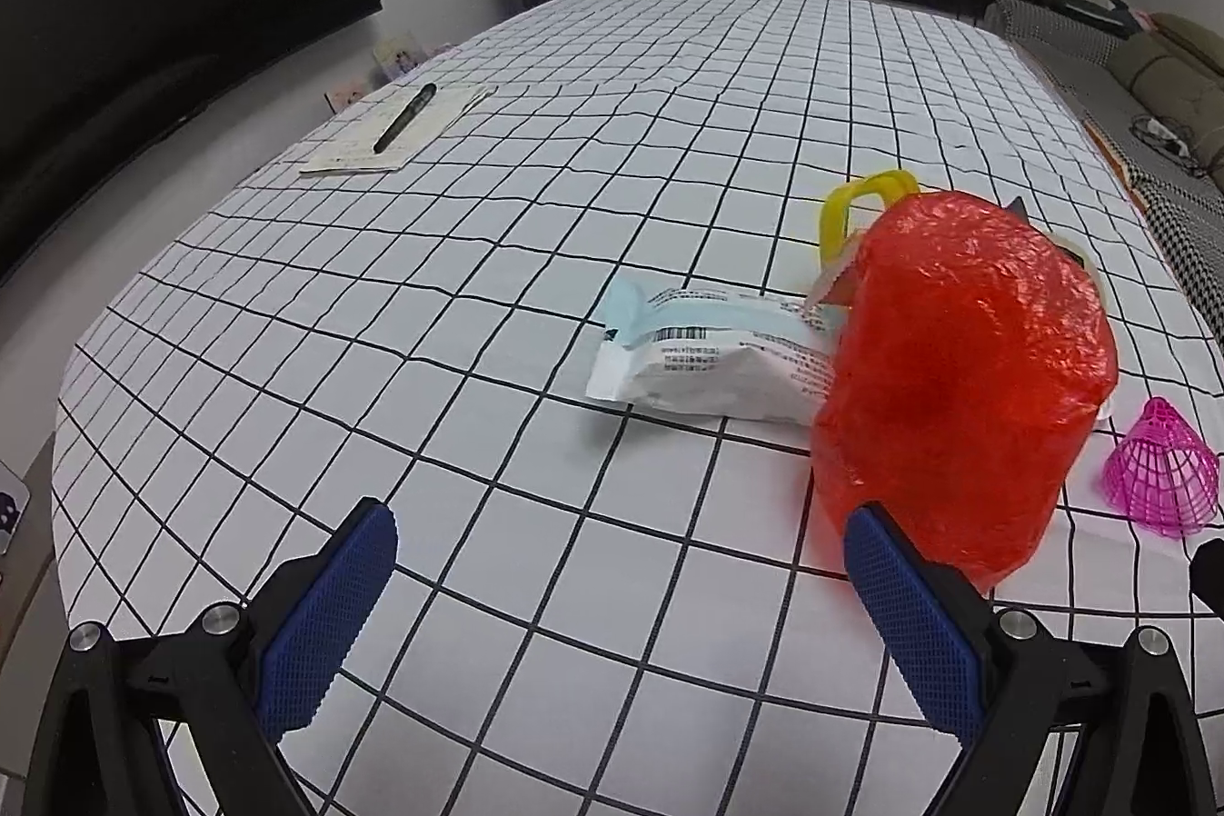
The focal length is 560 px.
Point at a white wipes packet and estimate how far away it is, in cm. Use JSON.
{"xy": [693, 352], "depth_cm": 20.1}
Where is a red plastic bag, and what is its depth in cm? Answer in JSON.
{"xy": [976, 352], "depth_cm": 12.4}
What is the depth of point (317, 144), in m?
0.498
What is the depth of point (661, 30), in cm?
64.6
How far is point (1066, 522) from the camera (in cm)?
16.6
